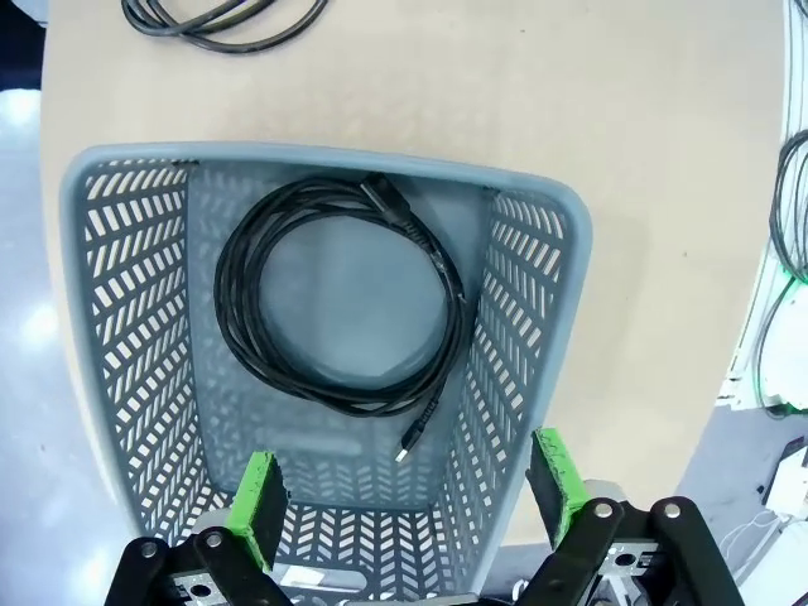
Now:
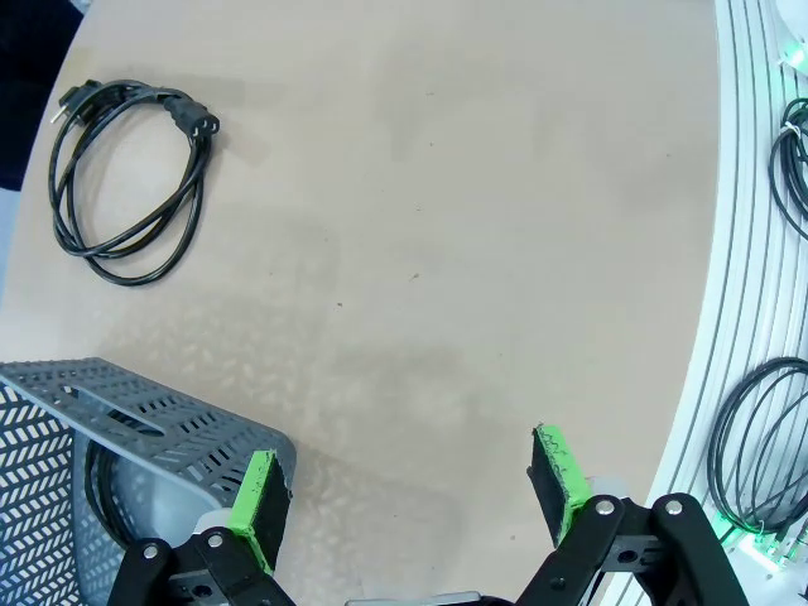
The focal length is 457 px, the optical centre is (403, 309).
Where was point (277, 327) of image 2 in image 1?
[458, 64]
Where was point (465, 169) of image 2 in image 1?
out of view
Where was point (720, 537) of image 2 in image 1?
[783, 287]
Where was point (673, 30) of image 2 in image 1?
out of view
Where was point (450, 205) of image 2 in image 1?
out of view
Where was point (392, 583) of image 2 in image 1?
[589, 326]
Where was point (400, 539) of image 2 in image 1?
[597, 273]
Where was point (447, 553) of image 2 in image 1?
[636, 281]
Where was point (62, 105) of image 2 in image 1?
out of view
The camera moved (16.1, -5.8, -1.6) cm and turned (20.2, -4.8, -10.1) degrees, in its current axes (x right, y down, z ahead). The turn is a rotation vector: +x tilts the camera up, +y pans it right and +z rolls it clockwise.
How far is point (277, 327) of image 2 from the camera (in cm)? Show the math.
In image 1: (458, 64)
Lens distortion: too large to triangulate
Depth by eye ≈ 30.3 cm
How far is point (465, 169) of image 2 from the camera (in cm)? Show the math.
In image 1: out of view, so can't triangulate
Depth by eye ≈ 29.3 cm
